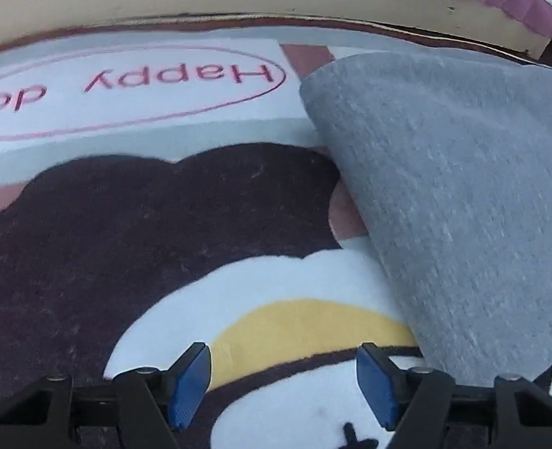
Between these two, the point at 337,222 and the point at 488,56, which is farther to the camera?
the point at 488,56

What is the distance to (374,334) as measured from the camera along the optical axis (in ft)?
0.59

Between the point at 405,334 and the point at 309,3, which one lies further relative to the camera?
the point at 309,3

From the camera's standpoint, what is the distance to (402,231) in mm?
193

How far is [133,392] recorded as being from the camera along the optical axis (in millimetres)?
88

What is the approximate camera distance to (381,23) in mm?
395

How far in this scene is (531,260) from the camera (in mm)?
196

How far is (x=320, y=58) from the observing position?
32.2 centimetres

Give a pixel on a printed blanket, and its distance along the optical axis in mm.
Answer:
(68,269), 170 mm

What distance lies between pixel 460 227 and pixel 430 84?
9.9cm

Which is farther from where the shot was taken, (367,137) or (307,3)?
(307,3)

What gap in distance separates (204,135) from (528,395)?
0.700 ft

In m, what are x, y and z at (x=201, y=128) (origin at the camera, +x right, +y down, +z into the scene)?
(-0.045, -0.059, 0.244)

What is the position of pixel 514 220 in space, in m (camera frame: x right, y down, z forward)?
(0.134, -0.005, 0.203)

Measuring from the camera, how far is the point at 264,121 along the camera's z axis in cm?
25.8

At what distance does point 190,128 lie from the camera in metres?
0.24

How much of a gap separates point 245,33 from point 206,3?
5.2cm

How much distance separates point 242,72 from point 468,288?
21.3 centimetres
